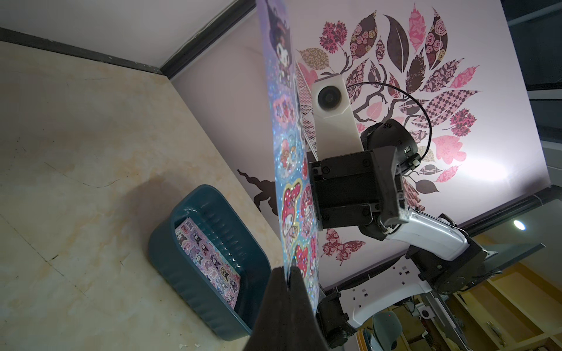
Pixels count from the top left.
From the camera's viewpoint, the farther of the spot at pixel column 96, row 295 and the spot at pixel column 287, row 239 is the spot at pixel column 96, row 295.
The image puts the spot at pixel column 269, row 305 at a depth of 0.069 m.
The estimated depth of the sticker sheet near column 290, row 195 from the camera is 0.099 m.
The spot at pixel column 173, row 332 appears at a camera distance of 0.263 m.
